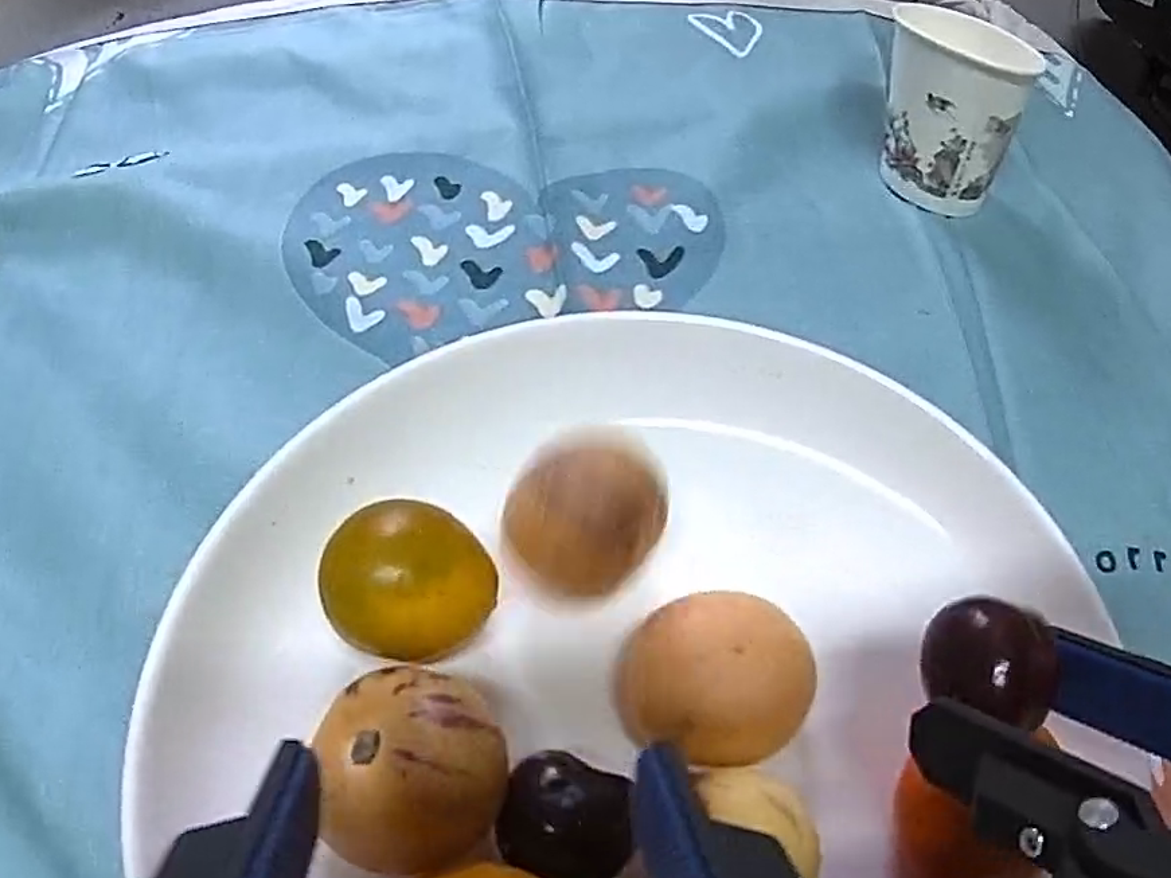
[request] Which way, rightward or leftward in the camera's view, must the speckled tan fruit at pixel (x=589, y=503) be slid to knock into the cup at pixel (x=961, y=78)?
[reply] rightward
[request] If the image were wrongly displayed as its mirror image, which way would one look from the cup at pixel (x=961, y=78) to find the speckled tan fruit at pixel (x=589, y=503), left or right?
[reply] right
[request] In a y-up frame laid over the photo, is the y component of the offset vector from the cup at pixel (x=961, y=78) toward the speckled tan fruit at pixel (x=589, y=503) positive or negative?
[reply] negative
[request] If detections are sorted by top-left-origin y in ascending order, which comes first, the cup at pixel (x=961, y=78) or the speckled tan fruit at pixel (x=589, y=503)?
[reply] the cup
